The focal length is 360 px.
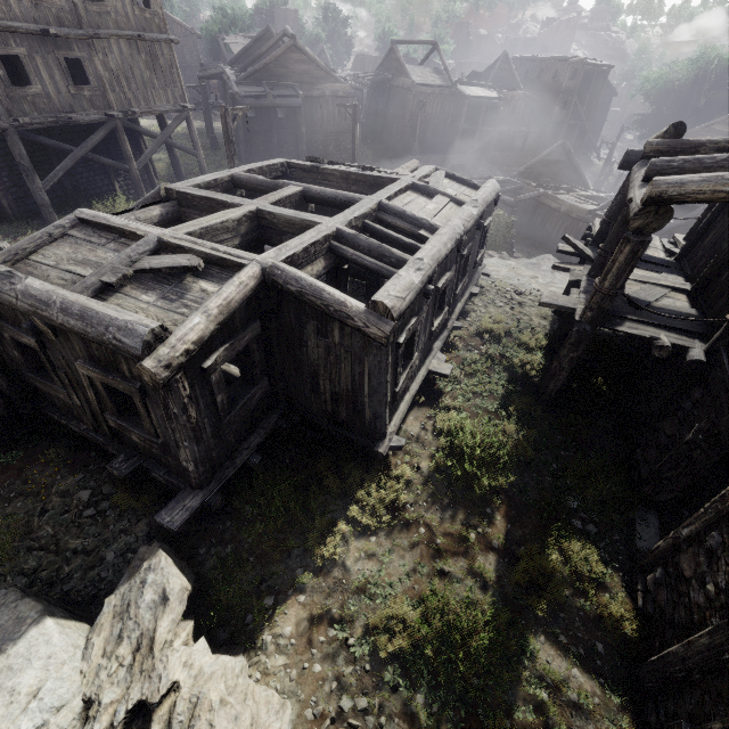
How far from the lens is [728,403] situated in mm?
5613

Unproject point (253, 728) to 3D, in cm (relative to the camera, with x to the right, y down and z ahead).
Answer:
(-127, 417, 418)

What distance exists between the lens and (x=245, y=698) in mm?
4301

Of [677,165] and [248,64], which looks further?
[248,64]

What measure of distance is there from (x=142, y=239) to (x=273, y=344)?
294 cm

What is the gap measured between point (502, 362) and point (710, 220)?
611 centimetres

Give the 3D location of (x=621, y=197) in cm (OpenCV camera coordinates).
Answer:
(679, -441, 963)

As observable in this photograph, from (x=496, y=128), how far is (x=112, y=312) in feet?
149

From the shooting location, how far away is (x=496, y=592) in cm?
577

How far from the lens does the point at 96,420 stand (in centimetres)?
673

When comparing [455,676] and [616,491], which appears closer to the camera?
[455,676]

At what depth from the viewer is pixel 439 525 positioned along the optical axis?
6566 millimetres

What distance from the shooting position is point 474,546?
631 cm

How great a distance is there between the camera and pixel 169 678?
3812 mm

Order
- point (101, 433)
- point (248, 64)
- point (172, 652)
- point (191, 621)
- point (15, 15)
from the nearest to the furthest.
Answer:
1. point (172, 652)
2. point (191, 621)
3. point (101, 433)
4. point (15, 15)
5. point (248, 64)

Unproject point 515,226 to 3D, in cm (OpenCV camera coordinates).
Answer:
(1277, -1171, 3084)

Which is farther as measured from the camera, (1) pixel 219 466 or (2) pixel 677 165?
(2) pixel 677 165

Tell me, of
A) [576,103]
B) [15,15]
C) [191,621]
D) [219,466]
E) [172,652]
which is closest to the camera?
[172,652]

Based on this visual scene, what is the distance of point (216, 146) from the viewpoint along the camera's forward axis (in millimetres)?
32875

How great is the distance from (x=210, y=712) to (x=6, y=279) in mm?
6628

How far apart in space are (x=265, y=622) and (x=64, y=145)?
20.5 meters

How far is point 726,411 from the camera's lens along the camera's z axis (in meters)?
5.59

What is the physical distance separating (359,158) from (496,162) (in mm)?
16815
